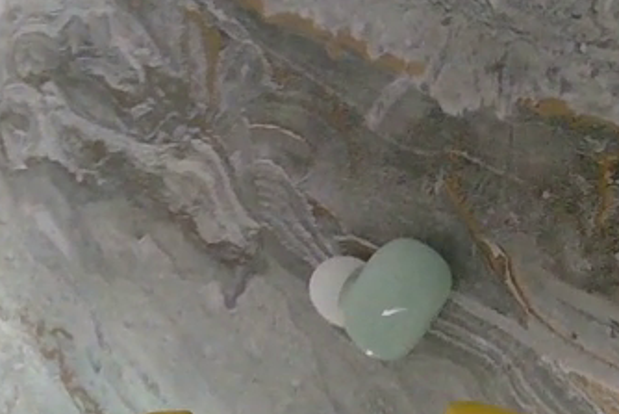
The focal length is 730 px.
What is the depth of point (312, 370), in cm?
14.8
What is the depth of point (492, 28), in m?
0.109
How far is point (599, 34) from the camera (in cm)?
9.9
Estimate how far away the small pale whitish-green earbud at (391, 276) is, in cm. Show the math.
Actual span ~ 1.9 cm
Edge pixels: (347, 329), (420, 243)
Span in the image = sqrt((420 - 347)**2 + (329 - 243)**2) = 113 px
Distance = focal length * actual span / span in the image = 730 * 1.9 / 113 = 12.3 cm
